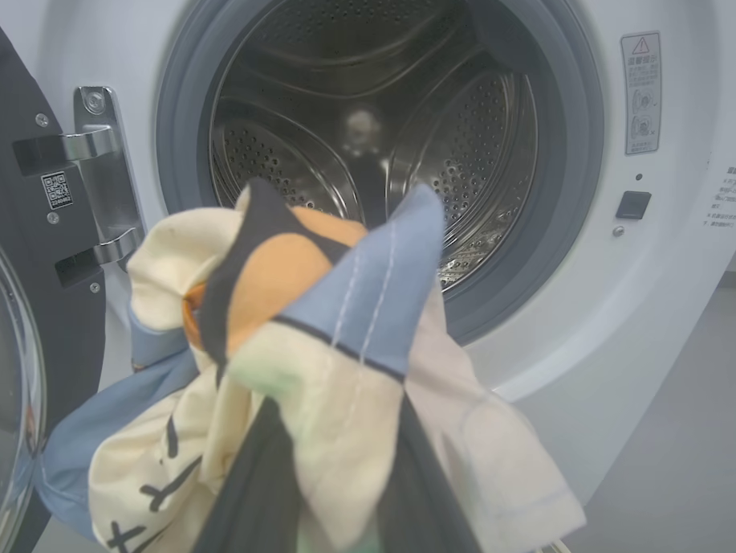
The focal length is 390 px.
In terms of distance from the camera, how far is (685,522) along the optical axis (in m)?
0.577

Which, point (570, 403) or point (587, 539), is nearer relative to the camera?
point (570, 403)

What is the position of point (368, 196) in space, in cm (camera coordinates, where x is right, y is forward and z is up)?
(-0.1, 67.2, 13.3)

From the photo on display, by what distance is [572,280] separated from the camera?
0.359 meters

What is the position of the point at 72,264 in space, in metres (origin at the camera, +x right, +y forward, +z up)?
(-0.201, 0.254, 0.009)

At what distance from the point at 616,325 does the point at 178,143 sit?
1.304ft

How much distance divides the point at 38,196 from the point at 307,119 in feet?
1.500

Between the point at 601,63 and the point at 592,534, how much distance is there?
1.989 feet

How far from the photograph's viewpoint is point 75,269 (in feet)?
0.844

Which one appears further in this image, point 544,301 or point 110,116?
point 544,301

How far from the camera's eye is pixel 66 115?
0.868ft

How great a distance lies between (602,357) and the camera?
0.377 meters

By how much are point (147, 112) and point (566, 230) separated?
335 millimetres

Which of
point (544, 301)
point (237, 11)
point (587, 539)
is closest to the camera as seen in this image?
point (237, 11)

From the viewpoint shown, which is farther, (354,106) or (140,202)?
(354,106)

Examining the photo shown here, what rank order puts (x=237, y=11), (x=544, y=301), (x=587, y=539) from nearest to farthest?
(x=237, y=11) → (x=544, y=301) → (x=587, y=539)

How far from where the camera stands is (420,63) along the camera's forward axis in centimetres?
58.0

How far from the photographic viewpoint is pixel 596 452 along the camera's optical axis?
1.457 ft

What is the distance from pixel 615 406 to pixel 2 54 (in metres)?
0.561

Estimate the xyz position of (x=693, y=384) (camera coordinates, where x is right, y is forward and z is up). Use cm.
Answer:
(71.6, 87.0, -23.8)

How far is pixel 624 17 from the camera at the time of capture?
0.269 metres

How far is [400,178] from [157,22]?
0.448 metres

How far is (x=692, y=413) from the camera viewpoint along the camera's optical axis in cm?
79.2
